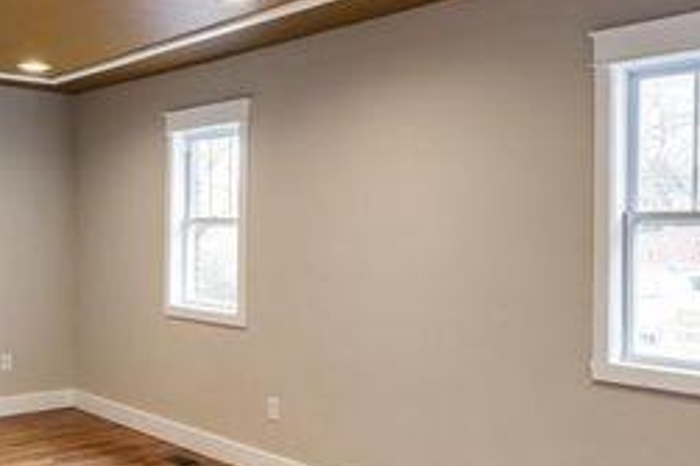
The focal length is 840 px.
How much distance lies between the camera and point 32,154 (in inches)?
226

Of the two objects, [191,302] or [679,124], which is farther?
[191,302]

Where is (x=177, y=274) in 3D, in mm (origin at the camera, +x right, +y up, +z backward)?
(-1126, -270, -5278)

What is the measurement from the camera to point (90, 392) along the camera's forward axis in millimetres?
5897

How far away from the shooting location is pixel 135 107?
5509 mm

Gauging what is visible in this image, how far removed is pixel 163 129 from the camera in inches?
208

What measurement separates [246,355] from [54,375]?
79.7 inches

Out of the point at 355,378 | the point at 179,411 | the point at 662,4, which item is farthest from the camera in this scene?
the point at 179,411

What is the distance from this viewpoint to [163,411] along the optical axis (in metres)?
5.30

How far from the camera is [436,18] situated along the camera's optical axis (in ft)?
12.5

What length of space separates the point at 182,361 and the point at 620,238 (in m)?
2.86

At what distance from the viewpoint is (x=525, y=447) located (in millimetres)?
3527

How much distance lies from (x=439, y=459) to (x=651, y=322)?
1096 millimetres

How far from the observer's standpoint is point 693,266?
3226mm

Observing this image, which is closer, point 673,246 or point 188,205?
point 673,246

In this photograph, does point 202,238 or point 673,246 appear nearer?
point 673,246

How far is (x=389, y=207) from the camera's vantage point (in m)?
4.03

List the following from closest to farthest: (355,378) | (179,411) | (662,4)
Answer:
(662,4) < (355,378) < (179,411)

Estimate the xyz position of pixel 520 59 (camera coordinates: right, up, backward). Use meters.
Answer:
(0.66, 0.70, -3.54)

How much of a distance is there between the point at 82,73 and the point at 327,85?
1.84 m

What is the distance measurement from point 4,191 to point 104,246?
2.66ft

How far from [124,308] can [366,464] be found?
90.2 inches

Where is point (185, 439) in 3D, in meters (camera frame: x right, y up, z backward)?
(-1.04, -1.29, -5.11)
